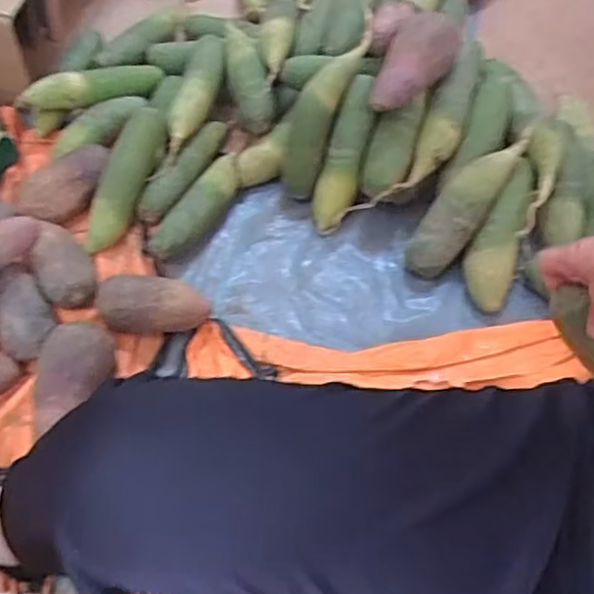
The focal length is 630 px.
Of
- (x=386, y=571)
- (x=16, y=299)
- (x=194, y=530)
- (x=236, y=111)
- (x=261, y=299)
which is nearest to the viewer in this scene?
(x=194, y=530)

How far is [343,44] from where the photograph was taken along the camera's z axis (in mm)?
969

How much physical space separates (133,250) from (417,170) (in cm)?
39.9

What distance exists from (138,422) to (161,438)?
0.052ft

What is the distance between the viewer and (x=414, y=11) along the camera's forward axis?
90.1cm

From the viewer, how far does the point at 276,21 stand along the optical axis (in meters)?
0.946

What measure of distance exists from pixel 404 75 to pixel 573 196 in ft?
0.903

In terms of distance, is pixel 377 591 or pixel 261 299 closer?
pixel 377 591

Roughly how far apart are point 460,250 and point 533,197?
0.390ft

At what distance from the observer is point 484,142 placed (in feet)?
2.899

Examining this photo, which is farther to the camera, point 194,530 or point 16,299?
point 16,299

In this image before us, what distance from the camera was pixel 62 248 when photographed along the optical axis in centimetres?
77.7

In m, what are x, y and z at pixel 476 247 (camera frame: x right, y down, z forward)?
(0.224, -0.063, 0.860)

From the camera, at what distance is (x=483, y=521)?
35.8 cm

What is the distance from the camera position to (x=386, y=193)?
0.879 m

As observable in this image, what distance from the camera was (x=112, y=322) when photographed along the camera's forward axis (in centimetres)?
76.8

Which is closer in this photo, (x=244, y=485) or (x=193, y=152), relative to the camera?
(x=244, y=485)

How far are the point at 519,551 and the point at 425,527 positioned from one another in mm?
59

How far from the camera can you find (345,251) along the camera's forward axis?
906mm

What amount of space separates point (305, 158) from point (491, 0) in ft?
1.831

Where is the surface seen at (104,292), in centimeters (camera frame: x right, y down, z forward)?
(-24.0, -0.6, 75.9)

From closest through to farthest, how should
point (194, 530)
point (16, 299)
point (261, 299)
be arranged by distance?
point (194, 530) → point (16, 299) → point (261, 299)

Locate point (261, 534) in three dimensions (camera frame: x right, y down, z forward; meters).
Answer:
(-0.018, 0.117, 0.310)
